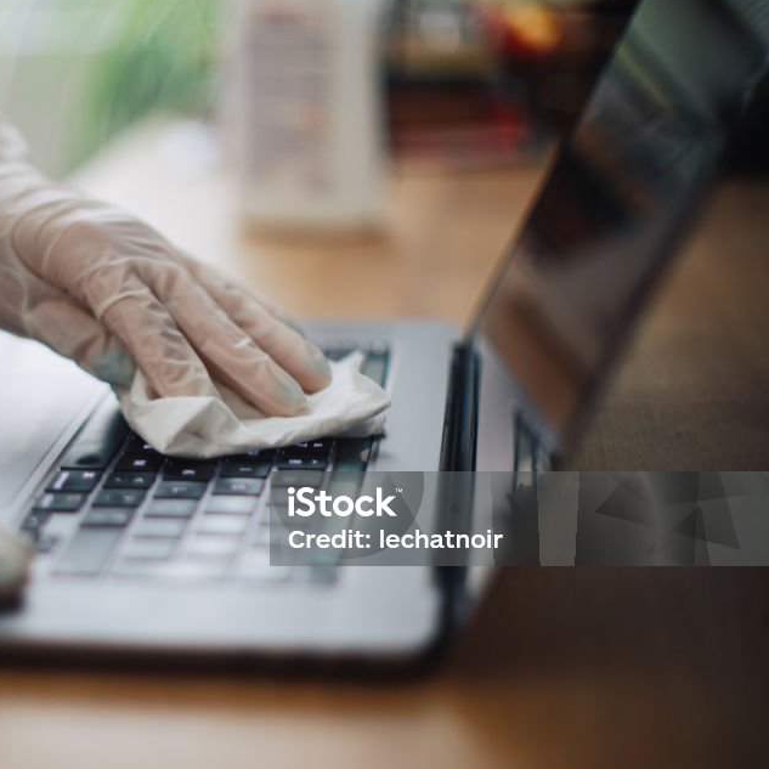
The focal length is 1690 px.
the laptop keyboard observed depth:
48.4 centimetres
